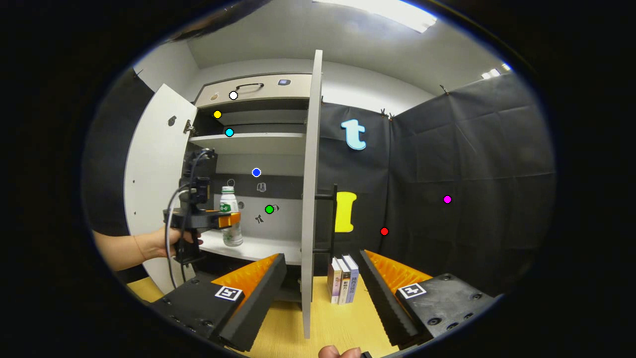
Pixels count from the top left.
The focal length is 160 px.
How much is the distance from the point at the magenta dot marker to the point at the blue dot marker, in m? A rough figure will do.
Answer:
1.02 meters
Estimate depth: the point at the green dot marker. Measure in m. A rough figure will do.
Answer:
0.74 meters
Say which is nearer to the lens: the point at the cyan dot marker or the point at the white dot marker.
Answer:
the point at the white dot marker
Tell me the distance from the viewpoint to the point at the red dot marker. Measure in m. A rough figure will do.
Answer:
1.08 meters
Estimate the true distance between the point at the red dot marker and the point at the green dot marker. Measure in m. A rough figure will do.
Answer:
0.86 meters
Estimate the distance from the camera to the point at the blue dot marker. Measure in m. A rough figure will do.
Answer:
0.74 meters
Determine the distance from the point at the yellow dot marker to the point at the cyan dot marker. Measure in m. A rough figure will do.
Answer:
0.18 meters
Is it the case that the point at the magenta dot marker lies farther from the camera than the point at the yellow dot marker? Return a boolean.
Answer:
true
